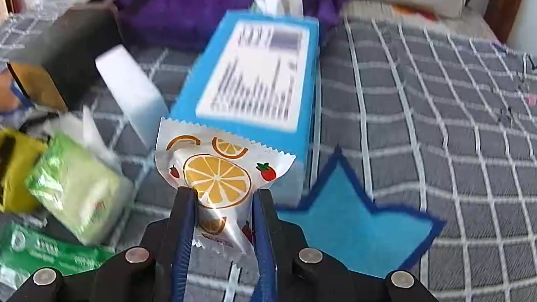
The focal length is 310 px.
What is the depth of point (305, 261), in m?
0.072
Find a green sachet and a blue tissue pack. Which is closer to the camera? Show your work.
Green sachet: at (23, 250), depth ≈ 18.3 cm
Blue tissue pack: at (251, 81), depth ≈ 20.7 cm
Comparison: 18.3 < 20.7
Closer: green sachet
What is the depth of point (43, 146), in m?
0.229
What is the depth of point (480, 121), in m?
0.229
